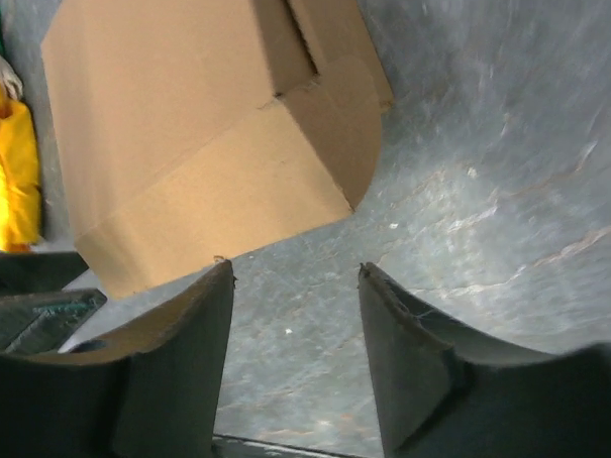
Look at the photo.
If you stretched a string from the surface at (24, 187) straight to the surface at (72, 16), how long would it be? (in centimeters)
36.5 cm.

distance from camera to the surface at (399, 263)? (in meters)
0.265 m.

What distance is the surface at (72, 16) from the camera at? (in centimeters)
28.9 cm.

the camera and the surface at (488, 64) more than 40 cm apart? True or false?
False.

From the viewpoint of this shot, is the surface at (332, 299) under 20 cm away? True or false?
False.

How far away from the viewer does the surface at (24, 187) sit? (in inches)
21.9 in.

